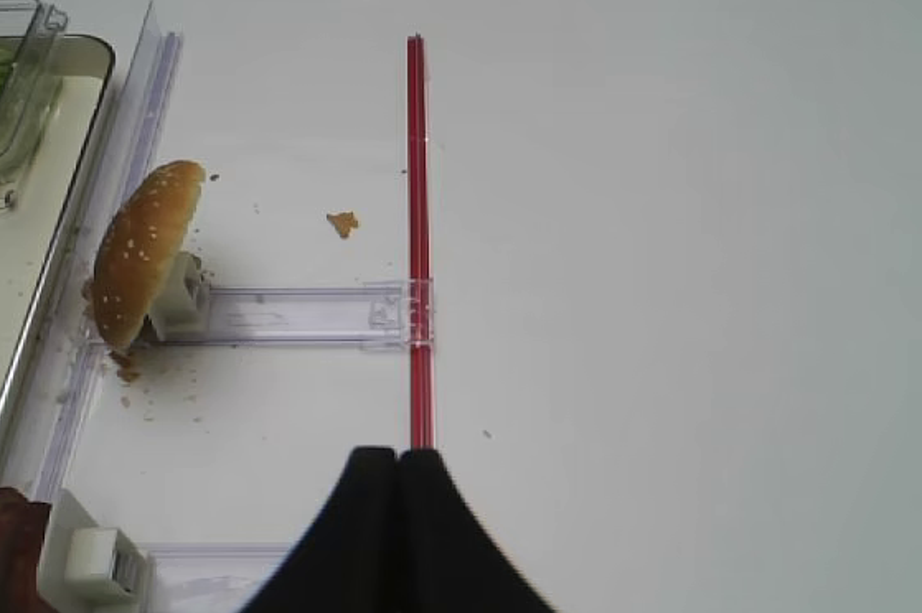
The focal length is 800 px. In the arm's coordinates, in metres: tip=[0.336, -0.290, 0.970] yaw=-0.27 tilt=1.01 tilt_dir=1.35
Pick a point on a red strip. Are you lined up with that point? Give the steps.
Red strip: at (421, 366)
Spot straight below the gripper: below the picture
Error right in the picture ~ -0.002 m
Error up in the picture ~ 0.157 m
Picture right, in the arm's axes = (cos(yaw), sin(yaw)) = (cos(-0.27), sin(-0.27)) = (0.964, -0.267)
Picture up, in the arm's axes = (-sin(yaw), cos(yaw)) = (0.267, 0.964)
Move = error right * picture right + error up * picture up = -0.002 * (0.964, -0.267) + 0.157 * (0.267, 0.964) = (0.040, 0.152) m
New position = tip + move = (0.336, -0.290) + (0.040, 0.152) = (0.376, -0.138) m
Distance to move = sqrt(0.040**2 + 0.152**2) = 0.157 m
Lined up (within 0.02 m)? 0.157 >= 0.02, so no
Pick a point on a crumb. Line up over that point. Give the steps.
Crumb: at (345, 221)
Spot straight below the gripper: below the picture
Error right in the picture ~ -0.042 m
Error up in the picture ~ 0.251 m
Picture right, in the arm's axes = (cos(yaw), sin(yaw)) = (cos(-0.27), sin(-0.27)) = (0.964, -0.267)
Picture up, in the arm's axes = (-sin(yaw), cos(yaw)) = (0.267, 0.964)
Move = error right * picture right + error up * picture up = -0.042 * (0.964, -0.267) + 0.251 * (0.267, 0.964) = (0.027, 0.253) m
New position = tip + move = (0.336, -0.290) + (0.027, 0.253) = (0.363, -0.037) m
Distance to move = sqrt(0.027**2 + 0.253**2) = 0.254 m
Lined up before moving (within 0.02 m)? 0.254 >= 0.02, so no
